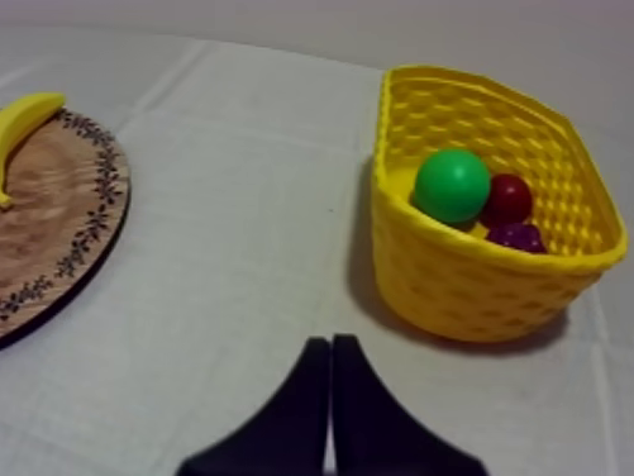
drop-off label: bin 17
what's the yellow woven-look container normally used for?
It's used for holding and carrying small items.
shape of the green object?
round, like a ball
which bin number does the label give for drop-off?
bin 17
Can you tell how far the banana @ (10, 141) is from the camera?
about 15.4 inches
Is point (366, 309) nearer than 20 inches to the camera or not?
yes
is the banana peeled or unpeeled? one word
Unpeeled
